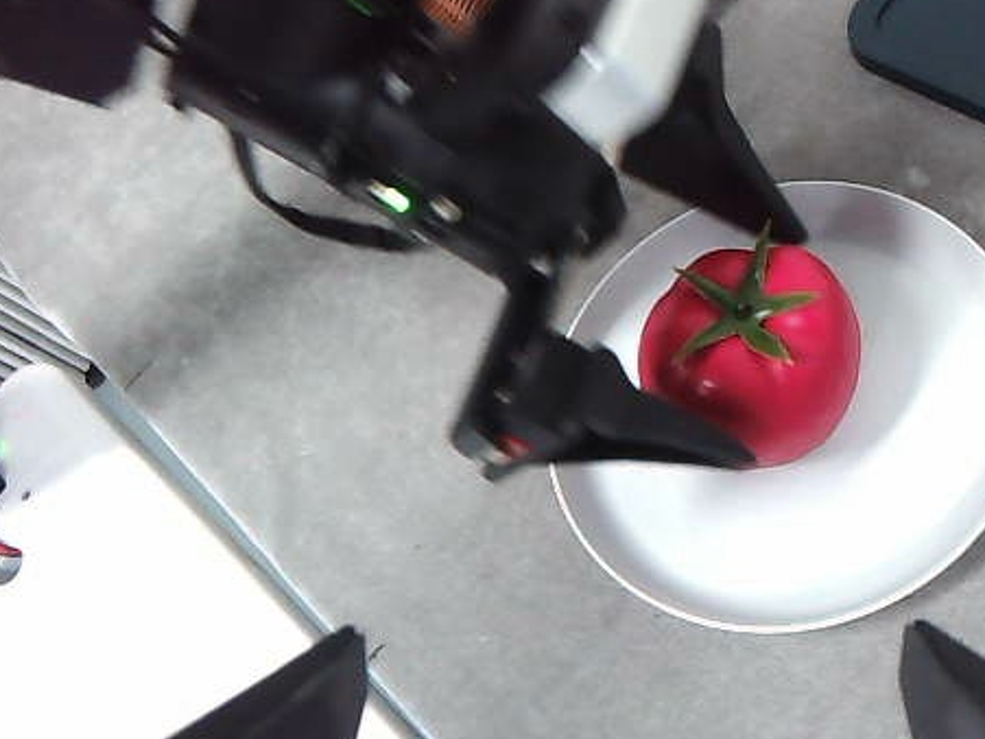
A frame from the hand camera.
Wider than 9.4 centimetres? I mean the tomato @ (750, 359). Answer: Nope.
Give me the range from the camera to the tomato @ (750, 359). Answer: The camera is 32.4 centimetres from the tomato @ (750, 359).
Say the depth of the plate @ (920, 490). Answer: About 35.1 centimetres.
